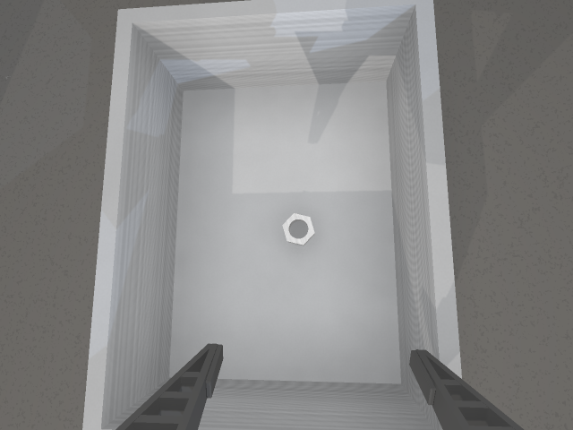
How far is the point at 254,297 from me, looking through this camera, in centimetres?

18.9

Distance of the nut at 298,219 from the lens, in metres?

0.186

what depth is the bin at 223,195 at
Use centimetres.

20.0

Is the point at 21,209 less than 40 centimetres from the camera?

yes

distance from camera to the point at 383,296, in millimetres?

184

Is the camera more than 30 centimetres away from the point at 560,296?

no

